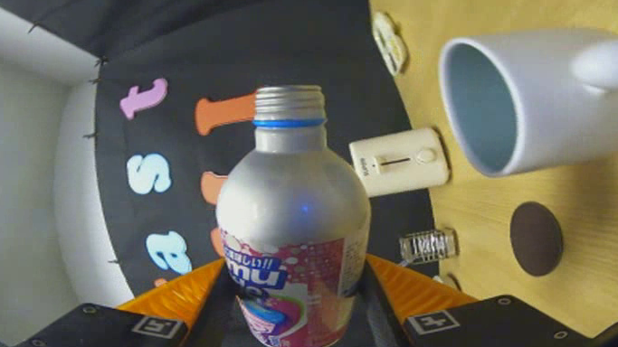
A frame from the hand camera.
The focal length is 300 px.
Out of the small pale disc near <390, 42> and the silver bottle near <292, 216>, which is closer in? The silver bottle, by the look of it.
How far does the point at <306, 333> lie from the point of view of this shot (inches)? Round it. Roughly 5 inches.
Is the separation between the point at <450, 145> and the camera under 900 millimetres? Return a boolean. true
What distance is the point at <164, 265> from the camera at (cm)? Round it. Maybe 95 centimetres.
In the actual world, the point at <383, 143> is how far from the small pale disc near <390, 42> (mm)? About 211 millimetres.
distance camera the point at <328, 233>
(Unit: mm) 103 millimetres or so.
